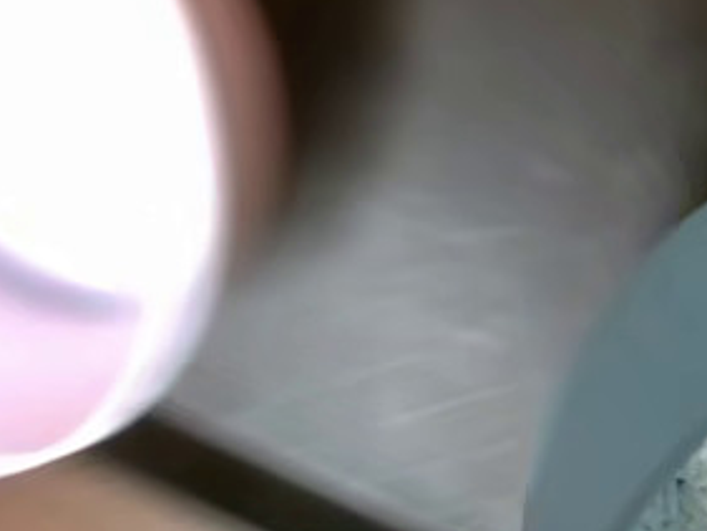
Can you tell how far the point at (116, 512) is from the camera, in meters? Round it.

About 0.22 meters.

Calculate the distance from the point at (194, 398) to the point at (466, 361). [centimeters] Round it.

About 7 centimeters.

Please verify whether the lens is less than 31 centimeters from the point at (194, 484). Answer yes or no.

Yes.

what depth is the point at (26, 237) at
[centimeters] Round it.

About 19 centimeters.

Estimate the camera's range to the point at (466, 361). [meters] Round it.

About 0.17 meters.

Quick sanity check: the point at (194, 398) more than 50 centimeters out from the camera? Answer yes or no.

No.

